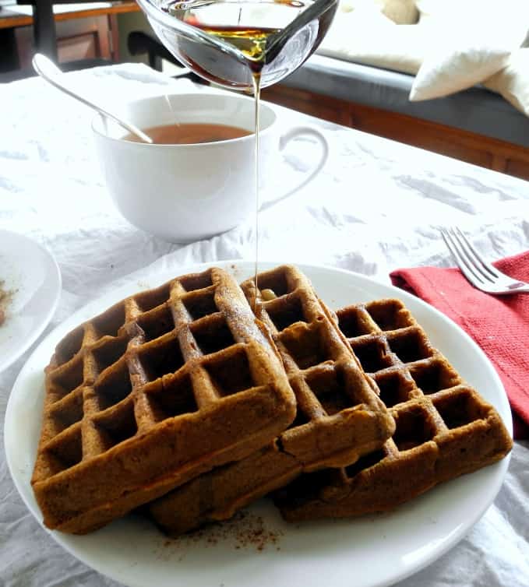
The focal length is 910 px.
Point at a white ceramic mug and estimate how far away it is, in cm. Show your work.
Location: (193, 169)
Endpoints: (107, 181), (326, 143)
Size in pixels = √((326 - 107)² + (181 - 143)²) = 222 px
Actual size ≈ 13.1 cm
Distance = focal length · actual size / size in pixels = 910 · 13.1 / 222 = 53.7 cm
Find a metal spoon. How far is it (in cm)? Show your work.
Location: (59, 84)
Endpoints: (33, 59), (151, 143)
Size in pixels = √((151 - 33)² + (143 - 59)²) = 145 px
Actual size ≈ 9.0 cm
Distance = focal length · actual size / size in pixels = 910 · 9.0 / 145 = 56.5 cm
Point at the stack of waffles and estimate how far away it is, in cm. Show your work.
Location: (250, 405)
Endpoints: (44, 413), (484, 402)
Size in pixels = √((484 - 44)² + (413 - 402)²) = 440 px
Actual size ≈ 19.1 cm
Distance = focal length · actual size / size in pixels = 910 · 19.1 / 440 = 39.5 cm
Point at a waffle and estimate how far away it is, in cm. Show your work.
Location: (317, 420)
Endpoints: (174, 534), (338, 331)
Size in pixels = √((338 - 174)² + (534 - 331)²) = 261 px
Actual size ≈ 11.0 cm
Distance = focal length · actual size / size in pixels = 910 · 11.0 / 261 = 38.4 cm
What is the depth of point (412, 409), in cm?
41.4
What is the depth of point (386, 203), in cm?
62.0
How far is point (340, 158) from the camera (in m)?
0.68
